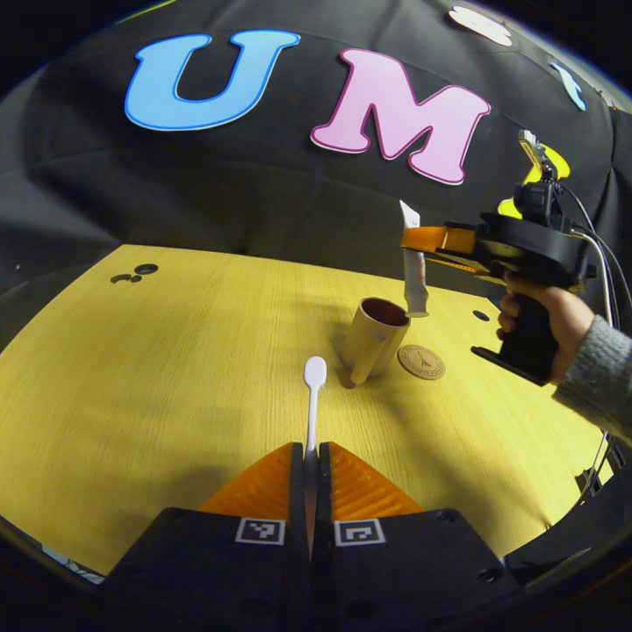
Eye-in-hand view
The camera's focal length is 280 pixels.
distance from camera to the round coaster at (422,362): 45.0 centimetres
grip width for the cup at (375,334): 7.3 centimetres
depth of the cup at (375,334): 32.4 centimetres
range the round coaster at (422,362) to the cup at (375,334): 18.1 centimetres
